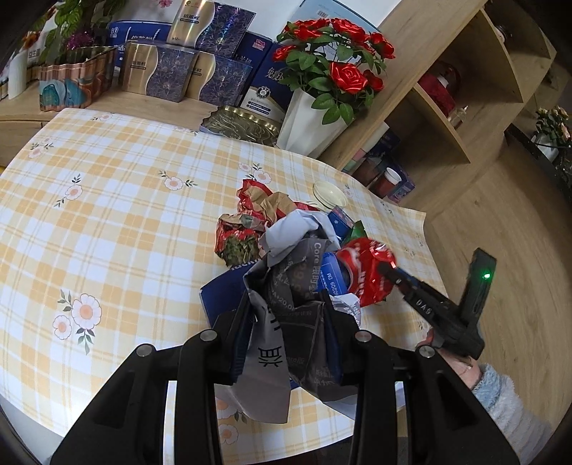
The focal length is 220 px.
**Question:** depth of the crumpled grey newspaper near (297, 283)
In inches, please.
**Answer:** Its depth is about 4.3 in.

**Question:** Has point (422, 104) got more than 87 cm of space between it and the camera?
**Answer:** No.

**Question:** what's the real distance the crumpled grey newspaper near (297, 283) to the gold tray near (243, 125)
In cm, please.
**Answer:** 59.7 cm or so.

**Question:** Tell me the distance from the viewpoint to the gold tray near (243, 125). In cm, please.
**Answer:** It's 57.6 cm away.

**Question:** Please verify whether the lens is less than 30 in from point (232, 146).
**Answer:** Yes.

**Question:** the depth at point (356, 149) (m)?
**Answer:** I'd say 0.519 m.

